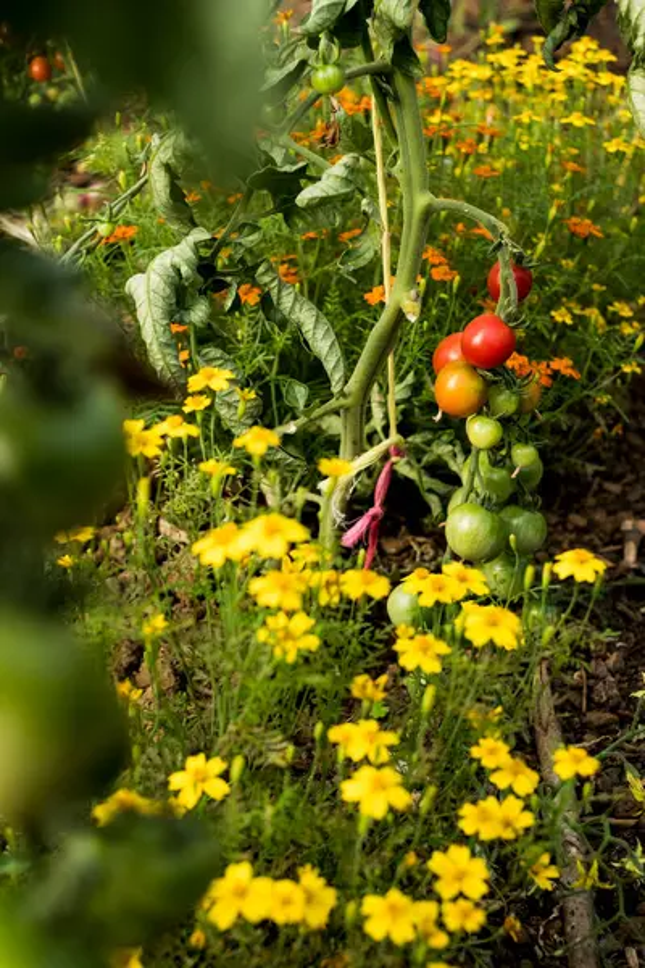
1. What width must the gripper clear to close on the yellow marigold flower at (x=376, y=791)? Tell me briefly.
Close to 2.4 cm.
2. Measured side to side, is the green unripe tomato at (x=474, y=533) larger than 9 cm? Yes or no?
No
3. Roughly how long would you say the yellow marigold flower at (x=376, y=791) is? Answer in a sentence.
I'd say 3.4 cm.
4. What distance separates the serrated leaf at (x=165, y=304) from the camera? Tell me briefly.
111.4 cm.
5. Tell me the actual length of the cluster of tomatoes. Tell me briefly.
Roughly 19.9 cm at its longest.
6. How much distance lies between the yellow marigold flower at (x=376, y=791) and the cluster of tomatoes at (x=489, y=457), point to point? Answer in a sentence.
The distance is about 32.7 cm.
7. which one is more distant the pink plant tie knot or the yellow marigold flower at (x=376, y=791)
Answer in a sentence.
The pink plant tie knot is the farther one.
